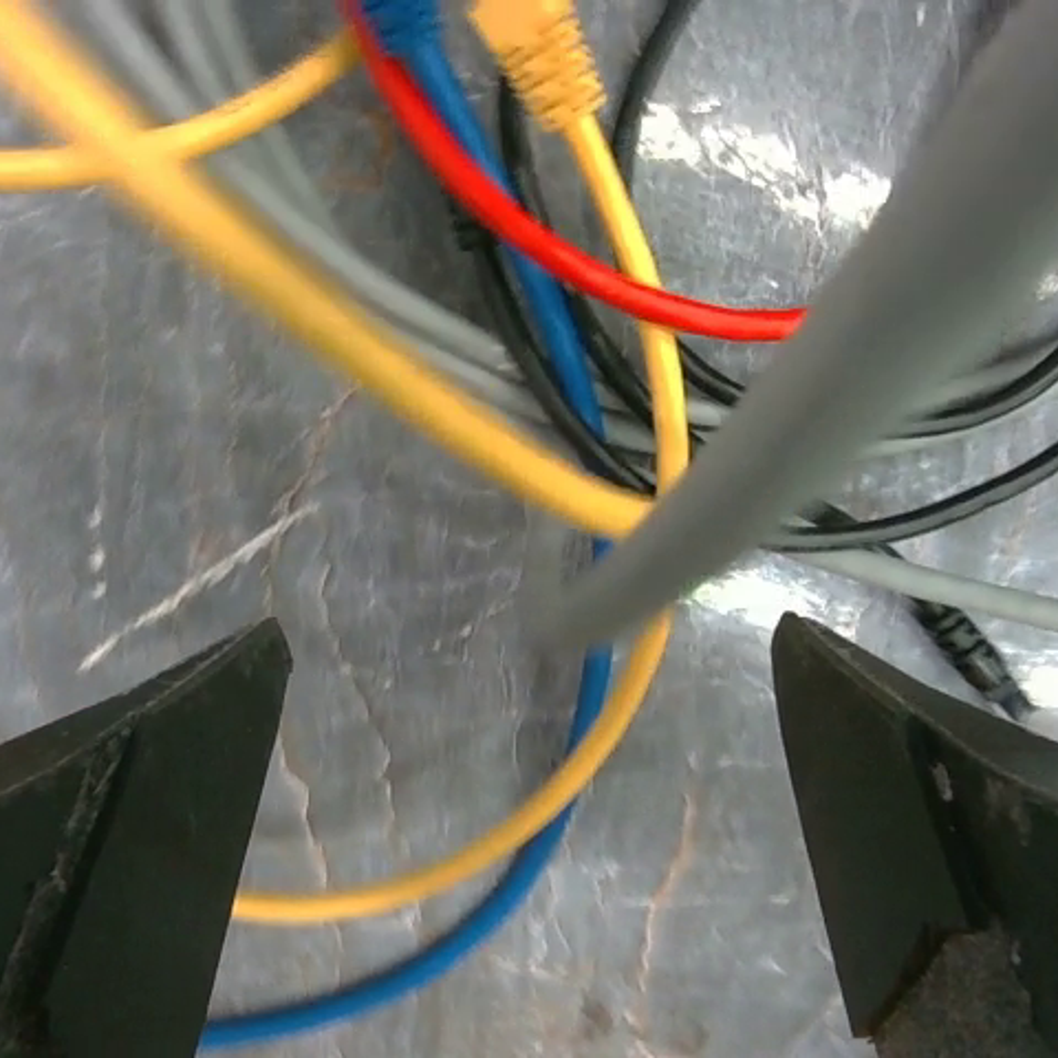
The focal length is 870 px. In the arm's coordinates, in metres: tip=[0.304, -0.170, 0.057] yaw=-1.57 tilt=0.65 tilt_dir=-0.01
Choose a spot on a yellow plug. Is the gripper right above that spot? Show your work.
Yellow plug: pixel (536, 42)
Going straight down, the gripper lands at: (527, 564)
Gap right in the image ≈ 0.003 m
Gap up in the image ≈ 0.097 m
Image right, in the arm's axes = (cos(yaw), sin(yaw)) = (cos(-1.57), sin(-1.57)) = (0.001, -1.000)
Image up, in the arm's axes = (-sin(yaw), cos(yaw)) = (1.000, 0.001)
Move = gap right * image right + gap up * image up = 0.003 * (0.001, -1.000) + 0.097 * (1.000, 0.001) = (0.097, -0.003) m
Goal = tip + move = (0.304, -0.170) + (0.097, -0.003) = (0.401, -0.173) m
Distance to move = sqrt(0.097^2 + (-0.003)^2) = 0.097 m
Lined up (within 0.02 m)? 0.097 >= 0.02, so no
